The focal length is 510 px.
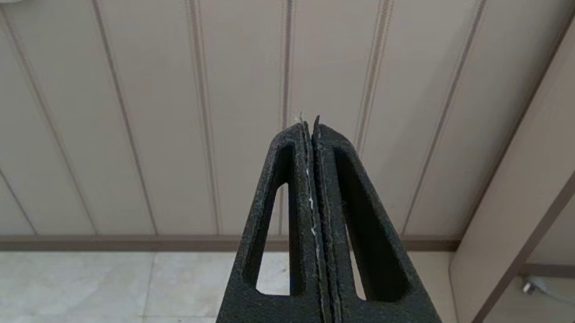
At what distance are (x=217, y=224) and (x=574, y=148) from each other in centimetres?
59.6

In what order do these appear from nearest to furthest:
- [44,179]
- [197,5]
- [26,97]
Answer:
[197,5]
[26,97]
[44,179]

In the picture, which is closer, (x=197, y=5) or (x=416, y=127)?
(x=197, y=5)

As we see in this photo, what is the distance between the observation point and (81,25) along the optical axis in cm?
63.5

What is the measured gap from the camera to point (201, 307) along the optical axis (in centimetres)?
91.4

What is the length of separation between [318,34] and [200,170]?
316 millimetres

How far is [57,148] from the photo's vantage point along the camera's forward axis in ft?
2.590

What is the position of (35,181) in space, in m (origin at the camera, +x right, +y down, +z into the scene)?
(-0.427, 0.033, 0.842)

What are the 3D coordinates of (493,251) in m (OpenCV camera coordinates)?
(0.325, 0.141, 0.817)

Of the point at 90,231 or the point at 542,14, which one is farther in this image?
the point at 90,231

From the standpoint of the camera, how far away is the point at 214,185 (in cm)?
86.9

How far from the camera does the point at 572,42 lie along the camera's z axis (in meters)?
0.635

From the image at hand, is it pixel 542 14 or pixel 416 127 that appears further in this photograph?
pixel 416 127

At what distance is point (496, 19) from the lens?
64.8 cm

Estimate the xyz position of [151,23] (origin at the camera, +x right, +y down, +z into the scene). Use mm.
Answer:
(-174, -176, 638)

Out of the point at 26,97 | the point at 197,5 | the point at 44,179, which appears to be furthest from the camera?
the point at 44,179

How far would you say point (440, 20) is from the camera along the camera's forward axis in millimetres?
648

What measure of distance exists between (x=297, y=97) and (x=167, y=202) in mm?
328

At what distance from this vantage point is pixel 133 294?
919mm

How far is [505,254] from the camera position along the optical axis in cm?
77.6

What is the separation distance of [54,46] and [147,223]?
0.392 meters

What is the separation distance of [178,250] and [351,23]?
0.569m

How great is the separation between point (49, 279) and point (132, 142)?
0.349 metres
